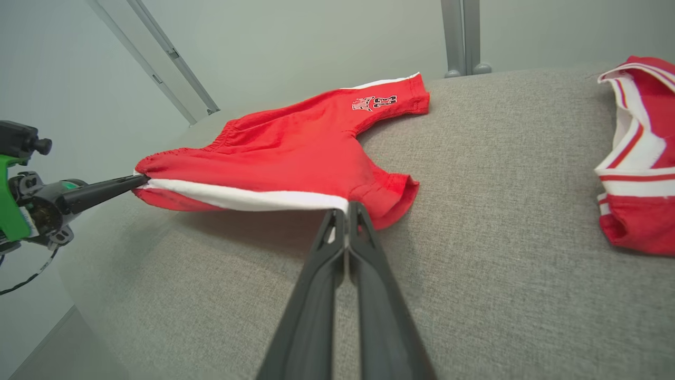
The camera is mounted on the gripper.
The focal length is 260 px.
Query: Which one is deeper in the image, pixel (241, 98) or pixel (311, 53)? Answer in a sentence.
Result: Between pixel (311, 53) and pixel (241, 98), the greater distance from the camera belongs to pixel (241, 98).
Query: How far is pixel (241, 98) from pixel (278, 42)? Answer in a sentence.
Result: The segment joining pixel (241, 98) and pixel (278, 42) has a length of 30.1 centimeters.
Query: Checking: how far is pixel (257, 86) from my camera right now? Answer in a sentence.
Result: Pixel (257, 86) appears at a camera distance of 86.0 centimeters.
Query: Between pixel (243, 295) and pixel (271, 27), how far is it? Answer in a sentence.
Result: Measured point to point, pixel (271, 27) and pixel (243, 295) are 70.2 centimeters apart.
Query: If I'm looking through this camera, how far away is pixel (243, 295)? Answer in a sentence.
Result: Looking through the camera, pixel (243, 295) is about 22.2 centimeters away.
